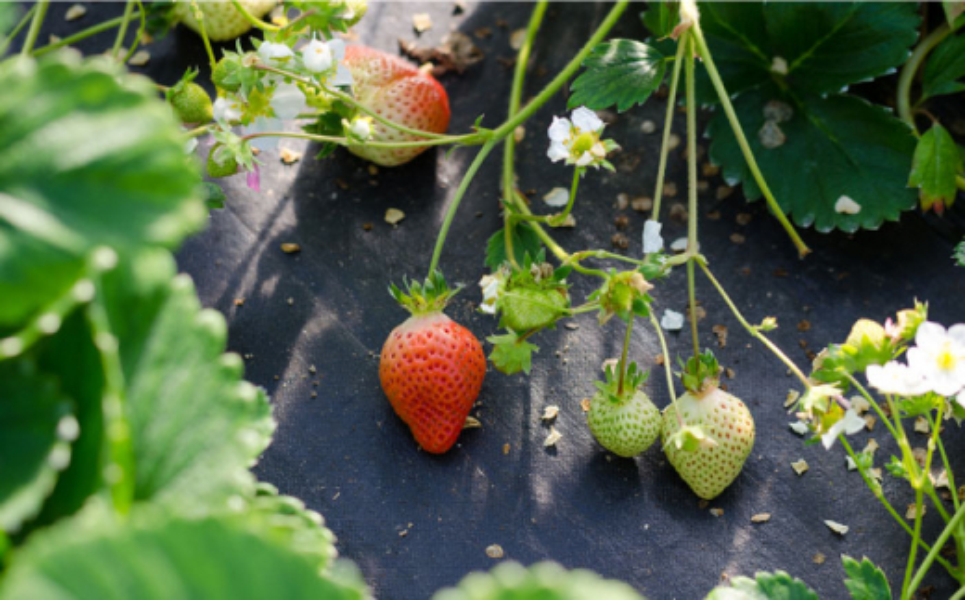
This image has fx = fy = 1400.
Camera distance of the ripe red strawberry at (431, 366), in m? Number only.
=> 0.36
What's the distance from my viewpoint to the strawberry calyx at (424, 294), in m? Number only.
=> 0.37
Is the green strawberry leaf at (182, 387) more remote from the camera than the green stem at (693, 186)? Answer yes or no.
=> No
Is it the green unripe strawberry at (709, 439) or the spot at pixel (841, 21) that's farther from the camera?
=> spot at pixel (841, 21)
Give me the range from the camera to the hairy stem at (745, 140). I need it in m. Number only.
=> 0.36
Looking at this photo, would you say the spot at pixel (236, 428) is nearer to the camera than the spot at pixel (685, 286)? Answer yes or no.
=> Yes
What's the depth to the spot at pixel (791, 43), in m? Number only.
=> 0.40
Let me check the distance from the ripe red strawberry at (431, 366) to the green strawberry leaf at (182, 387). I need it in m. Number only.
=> 0.11
